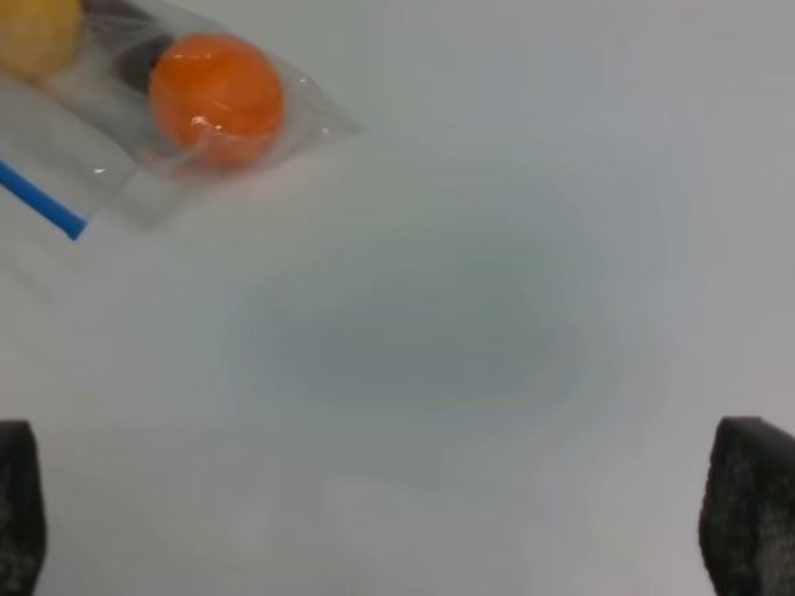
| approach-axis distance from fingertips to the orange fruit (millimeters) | 381 |
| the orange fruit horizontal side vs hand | left |
